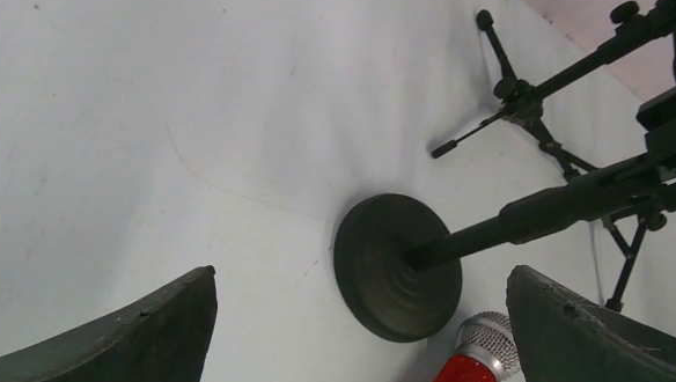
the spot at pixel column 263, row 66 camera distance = 0.366 m.
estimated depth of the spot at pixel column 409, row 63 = 0.456 m.
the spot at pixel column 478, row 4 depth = 0.555 m.
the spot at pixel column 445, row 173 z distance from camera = 0.431 m.
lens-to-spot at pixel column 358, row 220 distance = 0.345 m.
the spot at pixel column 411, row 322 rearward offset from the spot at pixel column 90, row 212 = 0.068 m.
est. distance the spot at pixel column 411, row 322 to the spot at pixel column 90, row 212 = 0.210 m.
